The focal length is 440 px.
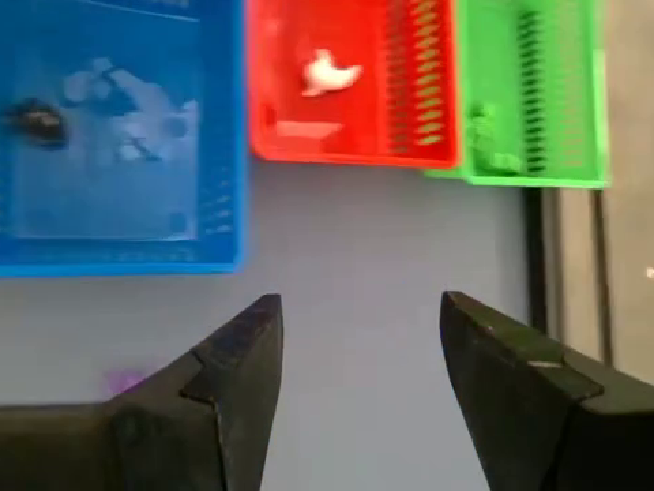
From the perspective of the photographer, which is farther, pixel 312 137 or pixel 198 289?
pixel 312 137

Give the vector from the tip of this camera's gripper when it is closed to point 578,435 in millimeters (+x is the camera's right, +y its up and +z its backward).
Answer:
(25, -6, 51)

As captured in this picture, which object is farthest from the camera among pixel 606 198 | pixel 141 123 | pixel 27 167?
pixel 606 198

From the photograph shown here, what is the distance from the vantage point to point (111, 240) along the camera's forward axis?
0.220 m

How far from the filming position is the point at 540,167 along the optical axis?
318 mm

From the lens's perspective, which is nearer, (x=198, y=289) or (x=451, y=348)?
(x=451, y=348)

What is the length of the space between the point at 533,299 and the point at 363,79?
19.8 cm

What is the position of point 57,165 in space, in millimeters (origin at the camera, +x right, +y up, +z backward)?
(-131, 39, -213)

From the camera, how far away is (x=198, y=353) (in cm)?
7.4

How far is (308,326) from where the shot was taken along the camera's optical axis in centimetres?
26.1

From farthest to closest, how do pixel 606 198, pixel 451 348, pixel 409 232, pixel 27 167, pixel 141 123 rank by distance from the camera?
pixel 606 198, pixel 409 232, pixel 141 123, pixel 27 167, pixel 451 348

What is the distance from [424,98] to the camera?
0.843 ft

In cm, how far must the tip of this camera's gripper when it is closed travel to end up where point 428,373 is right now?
20.3

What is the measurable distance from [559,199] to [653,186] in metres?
1.757

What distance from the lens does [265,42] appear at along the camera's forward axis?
0.255m

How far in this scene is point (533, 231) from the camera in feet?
1.085

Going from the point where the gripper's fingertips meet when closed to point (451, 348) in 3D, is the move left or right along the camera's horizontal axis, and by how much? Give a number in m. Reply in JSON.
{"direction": "right", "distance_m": 0.019}

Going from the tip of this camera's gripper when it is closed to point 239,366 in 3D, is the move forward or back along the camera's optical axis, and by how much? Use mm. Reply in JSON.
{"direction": "back", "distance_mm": 40}

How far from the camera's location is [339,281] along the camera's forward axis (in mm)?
271

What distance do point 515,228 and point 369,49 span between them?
16.3cm

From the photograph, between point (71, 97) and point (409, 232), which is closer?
point (71, 97)

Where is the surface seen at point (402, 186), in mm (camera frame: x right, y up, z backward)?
(49, 38, -289)

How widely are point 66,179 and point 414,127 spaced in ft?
0.625

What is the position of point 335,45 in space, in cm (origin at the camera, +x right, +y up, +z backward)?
(0.5, 12.4, -27.4)

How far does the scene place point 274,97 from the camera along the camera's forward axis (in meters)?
0.257

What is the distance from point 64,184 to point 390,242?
185 mm

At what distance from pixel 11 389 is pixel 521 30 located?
388 mm
